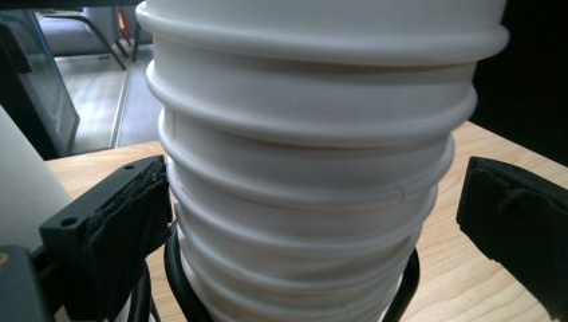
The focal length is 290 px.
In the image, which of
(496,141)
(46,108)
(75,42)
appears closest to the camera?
(496,141)

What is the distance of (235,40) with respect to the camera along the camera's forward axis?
0.132 feet

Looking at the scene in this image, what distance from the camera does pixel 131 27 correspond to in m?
3.208

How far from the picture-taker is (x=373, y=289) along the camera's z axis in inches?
2.82

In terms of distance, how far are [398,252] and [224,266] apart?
41mm

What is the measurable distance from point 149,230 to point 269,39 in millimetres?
61

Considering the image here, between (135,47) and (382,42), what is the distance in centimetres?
369.0

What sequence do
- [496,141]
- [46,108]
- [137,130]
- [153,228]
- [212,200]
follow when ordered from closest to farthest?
[212,200] → [153,228] → [496,141] → [46,108] → [137,130]

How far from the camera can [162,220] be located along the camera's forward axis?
83mm

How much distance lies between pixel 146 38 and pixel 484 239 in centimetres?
373.9

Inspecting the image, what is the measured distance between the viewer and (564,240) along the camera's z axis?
6.3 centimetres

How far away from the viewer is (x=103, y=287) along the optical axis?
0.061m

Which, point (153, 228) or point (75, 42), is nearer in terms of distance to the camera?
point (153, 228)

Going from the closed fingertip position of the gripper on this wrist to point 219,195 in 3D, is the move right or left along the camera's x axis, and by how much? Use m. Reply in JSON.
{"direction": "left", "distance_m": 0.022}

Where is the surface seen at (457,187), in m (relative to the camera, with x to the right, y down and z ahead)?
(0.212, 0.032, 0.352)

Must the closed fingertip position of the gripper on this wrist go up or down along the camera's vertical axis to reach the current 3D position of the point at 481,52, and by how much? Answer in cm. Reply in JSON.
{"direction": "up", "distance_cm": 1.9}

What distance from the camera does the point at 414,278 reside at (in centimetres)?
10.0

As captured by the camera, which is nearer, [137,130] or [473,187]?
[473,187]

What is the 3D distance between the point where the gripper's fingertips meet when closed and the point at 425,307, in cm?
19.1

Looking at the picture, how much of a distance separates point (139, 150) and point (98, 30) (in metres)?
2.952

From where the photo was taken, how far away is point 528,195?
6.9cm

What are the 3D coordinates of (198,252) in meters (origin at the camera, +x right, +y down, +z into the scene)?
(-0.020, 0.022, 0.069)

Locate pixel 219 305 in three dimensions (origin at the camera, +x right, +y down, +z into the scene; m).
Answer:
(-0.017, 0.038, 0.077)

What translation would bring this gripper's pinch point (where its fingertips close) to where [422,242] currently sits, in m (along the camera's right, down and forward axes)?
(0.125, 0.077, 0.170)

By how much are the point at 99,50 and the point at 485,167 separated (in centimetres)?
337.3

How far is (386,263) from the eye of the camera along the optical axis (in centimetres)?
6.7

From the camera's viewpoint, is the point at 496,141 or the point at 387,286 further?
the point at 496,141
